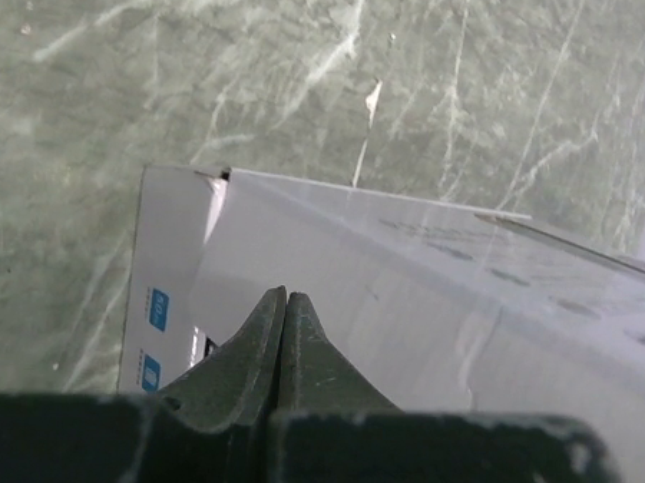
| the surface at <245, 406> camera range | 7.6 centimetres. |
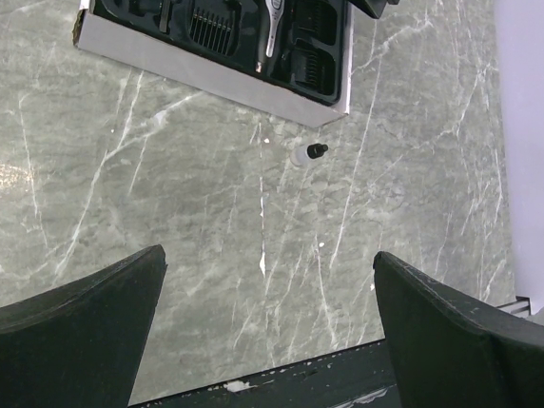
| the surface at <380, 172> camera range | 53.3 centimetres. |
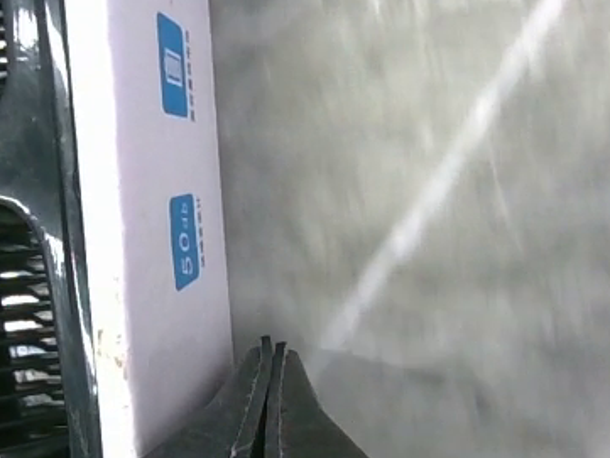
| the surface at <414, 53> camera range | 14.2 centimetres. |
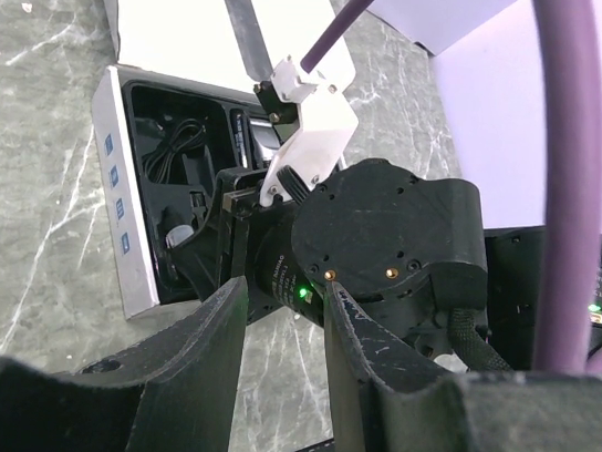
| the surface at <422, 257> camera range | 14.4 centimetres. |
